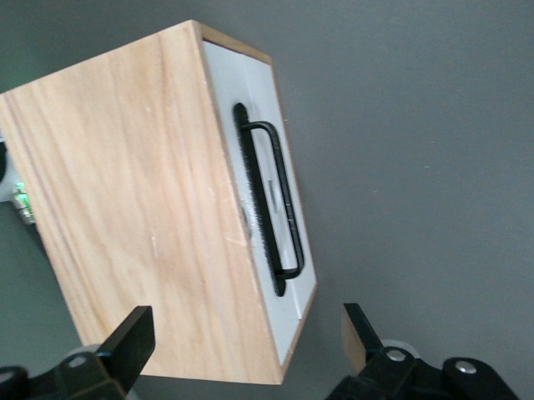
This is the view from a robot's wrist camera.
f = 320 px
To be level with the handle seen at 288,207, the gripper must still advance 16.2 cm.
Pointing the TCP at the handle seen at 288,207 means moving it in the image up.
Relative to the end effector, the handle seen at 288,207 falls on the right.
